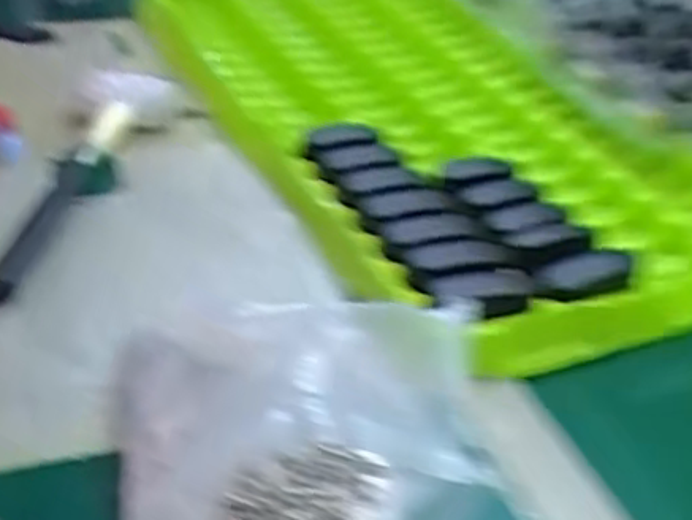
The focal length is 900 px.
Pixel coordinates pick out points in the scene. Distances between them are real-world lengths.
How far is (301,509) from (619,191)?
0.361 m

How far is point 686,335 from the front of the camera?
54.5 cm

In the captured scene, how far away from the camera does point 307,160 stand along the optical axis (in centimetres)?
61.6

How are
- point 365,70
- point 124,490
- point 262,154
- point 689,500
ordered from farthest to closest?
point 365,70 → point 262,154 → point 689,500 → point 124,490

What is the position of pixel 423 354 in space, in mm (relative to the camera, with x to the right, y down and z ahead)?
(39, 48, 458)

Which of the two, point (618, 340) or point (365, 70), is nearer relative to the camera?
point (618, 340)

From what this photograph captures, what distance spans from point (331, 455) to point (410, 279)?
12.3cm

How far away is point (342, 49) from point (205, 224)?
0.278 m

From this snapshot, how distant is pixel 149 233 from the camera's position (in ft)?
1.856

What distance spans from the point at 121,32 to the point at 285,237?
36.5cm

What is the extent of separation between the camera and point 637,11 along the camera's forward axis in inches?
34.32

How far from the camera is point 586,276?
0.526 metres

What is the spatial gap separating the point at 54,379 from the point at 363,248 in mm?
189

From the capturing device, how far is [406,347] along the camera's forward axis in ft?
1.490

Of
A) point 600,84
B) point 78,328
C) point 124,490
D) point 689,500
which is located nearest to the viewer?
point 124,490

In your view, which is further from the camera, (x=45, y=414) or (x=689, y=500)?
(x=689, y=500)

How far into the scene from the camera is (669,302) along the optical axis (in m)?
0.534

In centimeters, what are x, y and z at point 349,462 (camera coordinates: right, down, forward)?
(0.1, 9.6, 42.8)

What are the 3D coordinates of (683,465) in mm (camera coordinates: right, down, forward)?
(194, 118, 525)

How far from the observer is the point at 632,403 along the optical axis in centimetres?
50.7

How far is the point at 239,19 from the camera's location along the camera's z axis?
0.826 m

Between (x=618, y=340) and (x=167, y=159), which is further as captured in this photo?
(x=167, y=159)

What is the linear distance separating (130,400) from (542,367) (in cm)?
22.9
